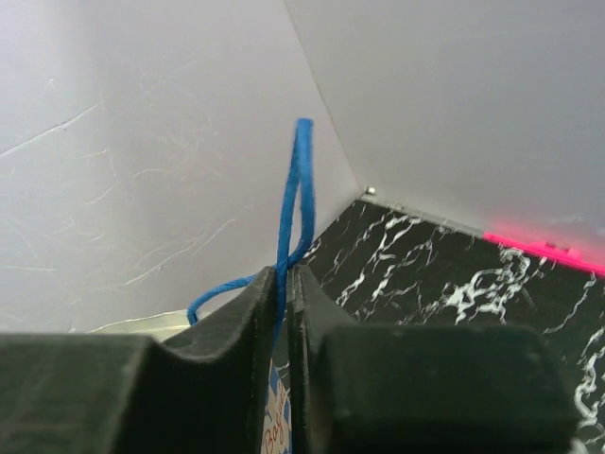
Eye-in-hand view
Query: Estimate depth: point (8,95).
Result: 337 mm.
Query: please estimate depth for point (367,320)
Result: 450 mm.
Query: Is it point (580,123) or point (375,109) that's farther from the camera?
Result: Point (375,109).
